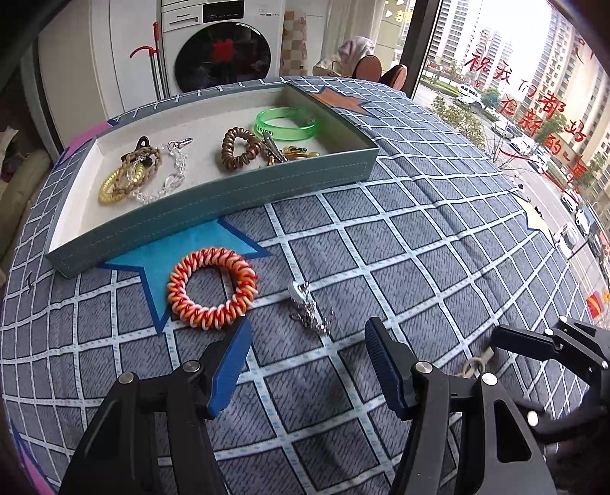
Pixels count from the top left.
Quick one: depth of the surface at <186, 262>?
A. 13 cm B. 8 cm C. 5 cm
A. 13 cm
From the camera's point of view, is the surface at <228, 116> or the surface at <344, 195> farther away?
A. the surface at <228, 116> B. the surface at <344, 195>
A. the surface at <228, 116>
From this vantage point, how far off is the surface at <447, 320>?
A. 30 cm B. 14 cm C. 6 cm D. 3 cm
B. 14 cm
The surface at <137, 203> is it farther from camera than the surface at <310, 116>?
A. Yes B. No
B. No
